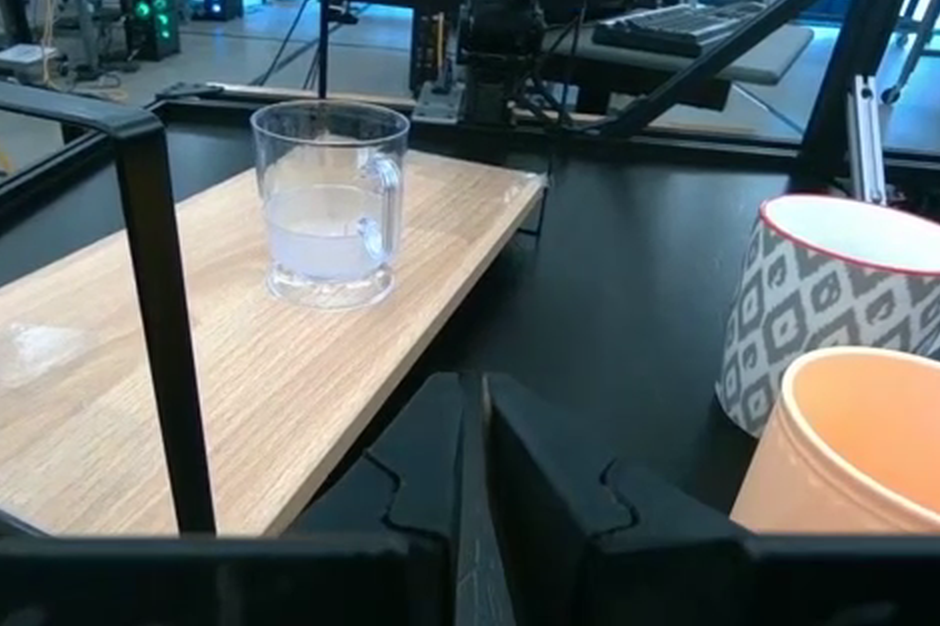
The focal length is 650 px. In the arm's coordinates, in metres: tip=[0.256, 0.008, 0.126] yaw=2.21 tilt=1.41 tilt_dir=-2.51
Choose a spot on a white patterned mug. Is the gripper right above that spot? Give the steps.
White patterned mug: at (863, 277)
Where the gripper would land: below the image
Offset right in the image ≈ 0.167 m
Offset up in the image ≈ 0.135 m
Image right, in the arm's axes = (cos(yaw), sin(yaw)) = (cos(2.21), sin(2.21)) = (-0.597, 0.803)
Image up, in the arm's axes = (-sin(yaw), cos(yaw)) = (-0.803, -0.597)
Move = offset right · image right + offset up · image up = 0.167 · (-0.597, 0.803) + 0.135 · (-0.803, -0.597) = (-0.208, 0.054) m
Goal = tip + move = (0.256, 0.008) + (-0.208, 0.054) = (0.048, 0.062) m
Distance to move = √((-0.208)² + 0.054²) = 0.215 m
Lined up (within 0.02 m)? 0.215 ≥ 0.02, so no
